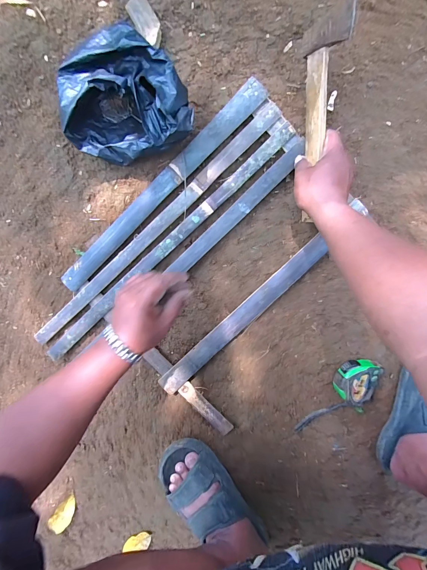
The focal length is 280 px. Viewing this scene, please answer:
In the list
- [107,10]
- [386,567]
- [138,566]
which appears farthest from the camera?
[107,10]

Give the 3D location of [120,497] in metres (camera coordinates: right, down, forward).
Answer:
(-0.192, 0.440, 0.578)

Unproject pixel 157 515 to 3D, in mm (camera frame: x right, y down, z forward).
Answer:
(-118, 481, 581)

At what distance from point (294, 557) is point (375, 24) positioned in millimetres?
691

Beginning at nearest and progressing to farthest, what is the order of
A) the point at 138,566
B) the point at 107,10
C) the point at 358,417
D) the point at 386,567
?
the point at 386,567 < the point at 138,566 < the point at 107,10 < the point at 358,417

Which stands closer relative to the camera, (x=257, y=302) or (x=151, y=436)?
(x=257, y=302)

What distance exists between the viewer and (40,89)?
0.470 m

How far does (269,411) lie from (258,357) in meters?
0.115

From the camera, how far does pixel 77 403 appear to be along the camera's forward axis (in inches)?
12.40

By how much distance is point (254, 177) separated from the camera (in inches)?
18.69

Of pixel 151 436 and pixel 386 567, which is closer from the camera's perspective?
pixel 386 567

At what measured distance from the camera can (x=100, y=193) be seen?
494 millimetres

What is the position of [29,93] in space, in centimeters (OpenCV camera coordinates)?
(-31.1, -32.4, 47.1)

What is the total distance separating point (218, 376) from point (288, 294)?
8.17 inches

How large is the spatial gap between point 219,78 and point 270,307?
394mm

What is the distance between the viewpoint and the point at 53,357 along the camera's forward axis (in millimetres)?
523

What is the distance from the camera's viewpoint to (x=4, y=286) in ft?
1.746

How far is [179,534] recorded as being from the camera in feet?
1.925

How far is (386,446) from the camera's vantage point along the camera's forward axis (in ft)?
1.722

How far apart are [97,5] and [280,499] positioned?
0.958m

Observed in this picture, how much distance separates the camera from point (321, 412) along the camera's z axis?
0.539m

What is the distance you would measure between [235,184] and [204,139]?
8.8 cm

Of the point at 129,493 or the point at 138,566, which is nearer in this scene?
the point at 138,566
